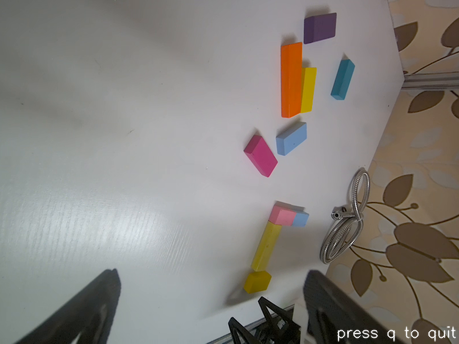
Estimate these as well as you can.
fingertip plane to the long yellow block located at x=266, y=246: 18.9cm
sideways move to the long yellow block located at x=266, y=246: right: 9.7cm
